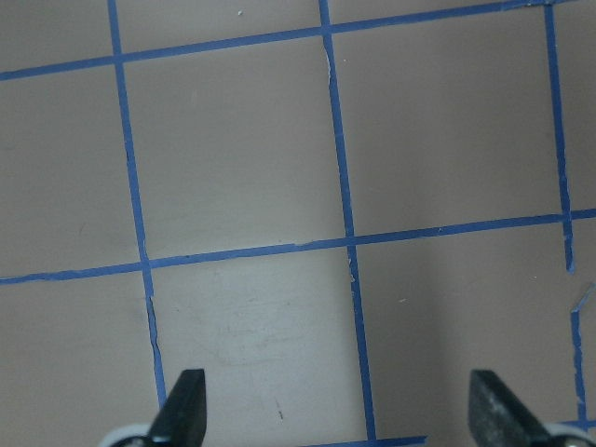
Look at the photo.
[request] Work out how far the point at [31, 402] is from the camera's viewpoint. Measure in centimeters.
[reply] 52.1 centimeters.
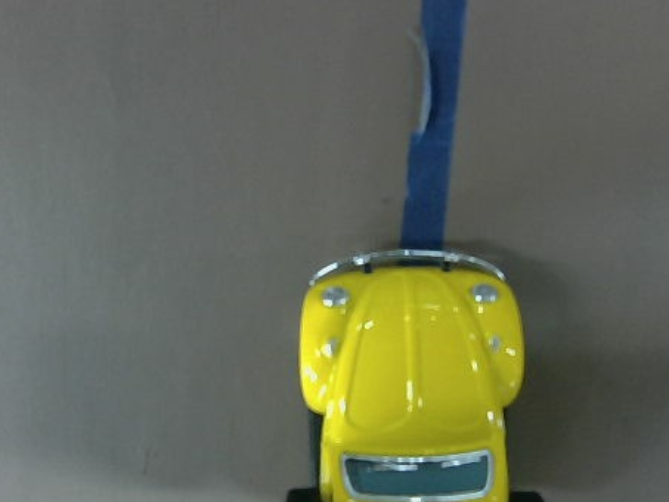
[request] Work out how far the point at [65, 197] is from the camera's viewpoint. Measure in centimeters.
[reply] 16.0 centimeters.
